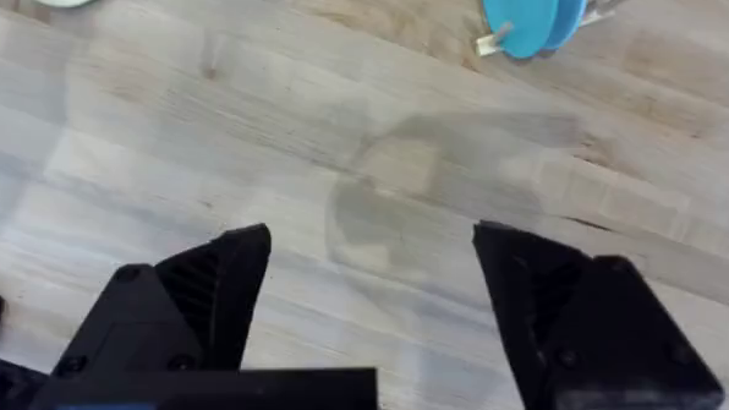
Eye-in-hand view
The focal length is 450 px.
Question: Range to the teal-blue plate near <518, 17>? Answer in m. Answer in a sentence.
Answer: From where the picture was taken, the teal-blue plate near <518, 17> is about 0.366 metres away.

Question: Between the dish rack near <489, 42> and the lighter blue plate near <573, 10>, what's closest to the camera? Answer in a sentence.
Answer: Comparing the dish rack near <489, 42> with the lighter blue plate near <573, 10>, the nearer to the camera is the lighter blue plate.

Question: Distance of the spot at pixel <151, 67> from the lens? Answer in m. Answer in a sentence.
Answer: The range from the camera to the spot at pixel <151, 67> is 0.441 metres.

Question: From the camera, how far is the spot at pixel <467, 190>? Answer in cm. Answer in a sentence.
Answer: Looking through the camera, the spot at pixel <467, 190> is about 44.9 centimetres away.

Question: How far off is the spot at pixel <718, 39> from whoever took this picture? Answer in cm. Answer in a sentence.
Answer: From where the picture was taken, the spot at pixel <718, 39> is about 42.1 centimetres away.

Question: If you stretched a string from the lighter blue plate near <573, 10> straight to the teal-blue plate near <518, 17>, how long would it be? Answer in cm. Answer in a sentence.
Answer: The distance of the lighter blue plate near <573, 10> from the teal-blue plate near <518, 17> is about 5.0 centimetres.

